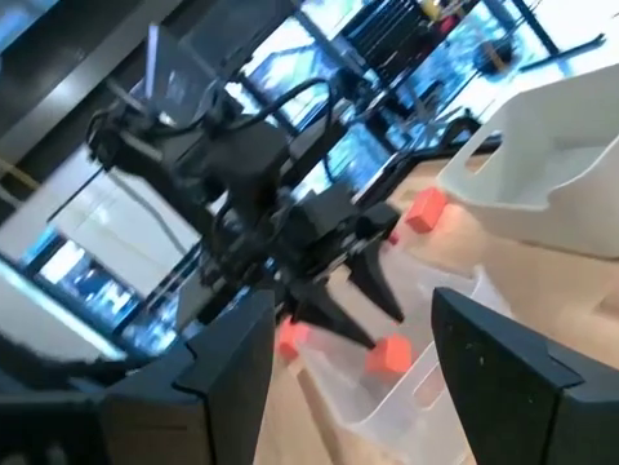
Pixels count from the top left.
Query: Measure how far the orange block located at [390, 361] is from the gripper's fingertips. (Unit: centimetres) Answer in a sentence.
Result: That's about 28.3 cm.
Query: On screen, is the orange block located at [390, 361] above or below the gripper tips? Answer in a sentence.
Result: In the picture, the orange block located at [390, 361] is below the gripper tips.
